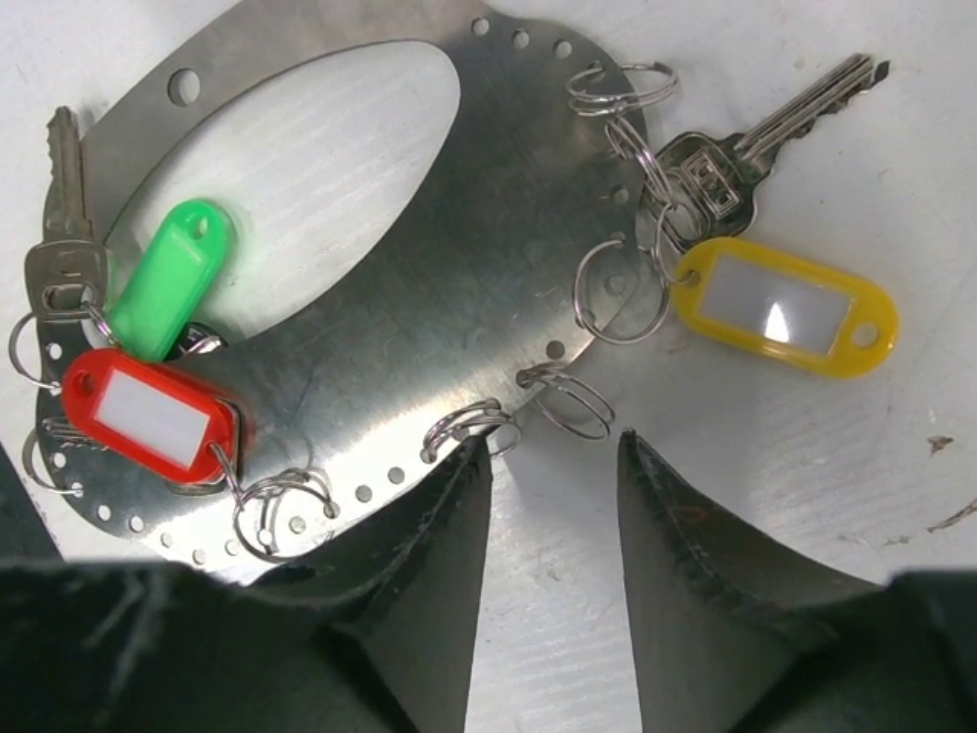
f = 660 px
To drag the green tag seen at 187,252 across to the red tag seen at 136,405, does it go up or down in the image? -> down
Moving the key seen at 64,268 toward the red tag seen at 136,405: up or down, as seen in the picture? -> down
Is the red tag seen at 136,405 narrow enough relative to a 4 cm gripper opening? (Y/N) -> Y
